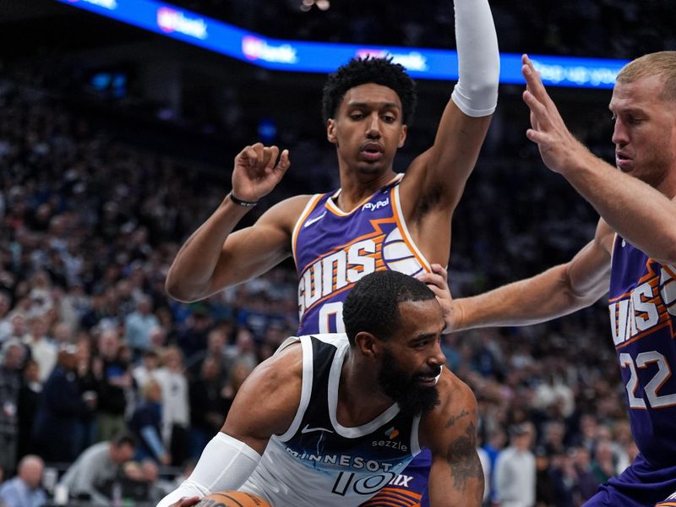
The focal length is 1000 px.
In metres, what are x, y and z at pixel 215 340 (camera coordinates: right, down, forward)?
(-1.40, 1.00, 11.37)

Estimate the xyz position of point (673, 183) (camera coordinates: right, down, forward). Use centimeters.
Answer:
(117, -24, 347)

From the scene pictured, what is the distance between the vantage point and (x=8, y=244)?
13.0 metres

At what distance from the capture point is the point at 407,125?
441 centimetres

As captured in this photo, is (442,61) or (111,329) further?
(442,61)

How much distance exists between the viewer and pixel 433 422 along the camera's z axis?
3.62m

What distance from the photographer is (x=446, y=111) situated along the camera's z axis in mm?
4066

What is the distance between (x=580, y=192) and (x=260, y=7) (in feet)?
70.1

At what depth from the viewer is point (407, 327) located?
3.43 m

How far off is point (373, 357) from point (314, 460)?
1.60 ft

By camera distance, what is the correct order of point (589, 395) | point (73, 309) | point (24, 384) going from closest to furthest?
point (24, 384), point (73, 309), point (589, 395)

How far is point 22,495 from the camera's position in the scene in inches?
343

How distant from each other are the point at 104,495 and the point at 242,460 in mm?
6259

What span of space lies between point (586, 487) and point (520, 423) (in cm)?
113

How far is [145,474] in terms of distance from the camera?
9406 mm

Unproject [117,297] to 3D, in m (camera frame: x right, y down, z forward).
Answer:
(-2.75, 0.55, 12.42)

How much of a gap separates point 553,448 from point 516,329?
7.33 metres

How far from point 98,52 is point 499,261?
10.5 meters

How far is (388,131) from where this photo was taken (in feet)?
13.8

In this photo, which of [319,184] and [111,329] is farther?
[319,184]

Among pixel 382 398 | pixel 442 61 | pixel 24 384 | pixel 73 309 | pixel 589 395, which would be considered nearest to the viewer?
pixel 382 398

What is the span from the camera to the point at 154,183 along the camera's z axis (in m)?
19.2

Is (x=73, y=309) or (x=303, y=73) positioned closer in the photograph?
(x=73, y=309)
